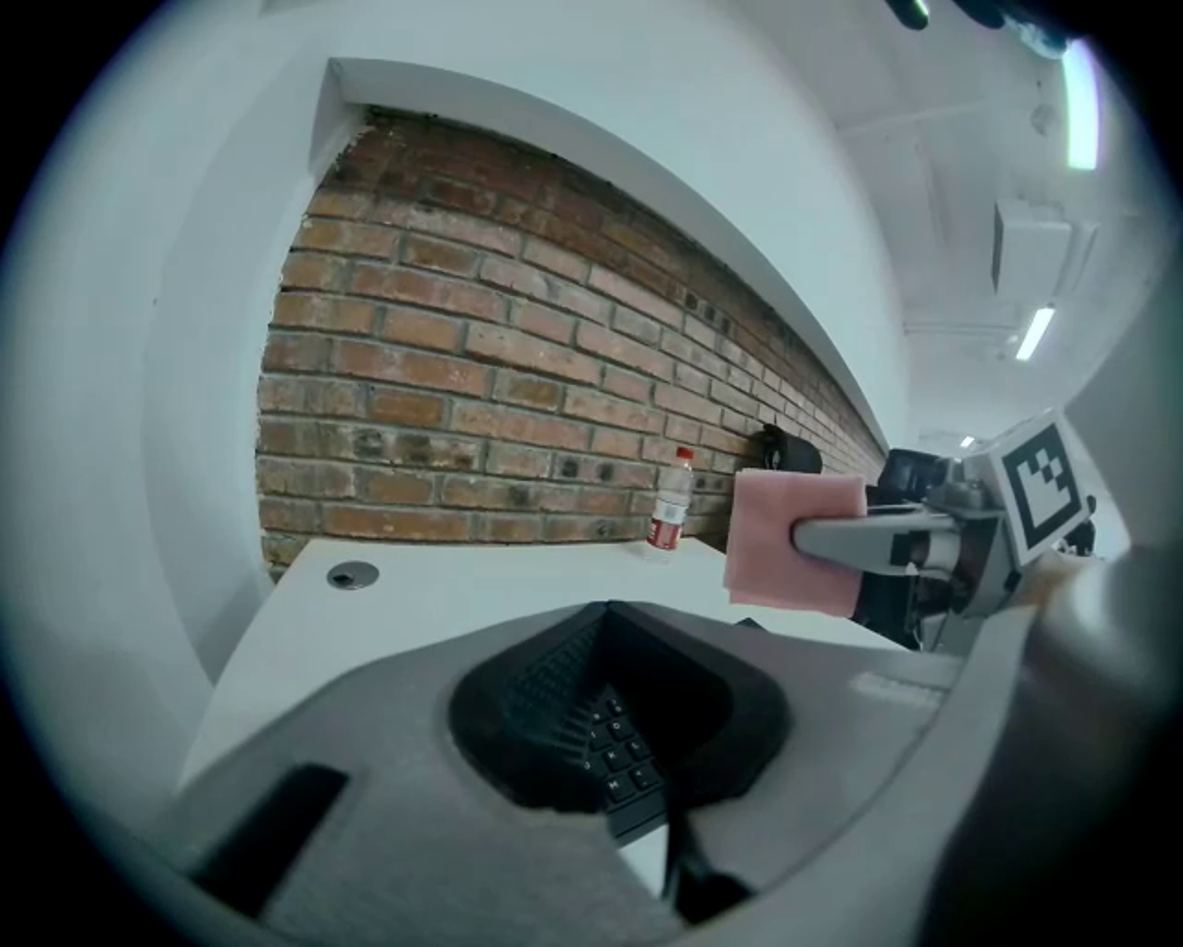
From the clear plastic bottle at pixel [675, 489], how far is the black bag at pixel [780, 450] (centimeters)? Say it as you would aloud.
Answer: Forty-one centimetres
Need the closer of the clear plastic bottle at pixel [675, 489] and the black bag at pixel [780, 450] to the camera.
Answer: The clear plastic bottle
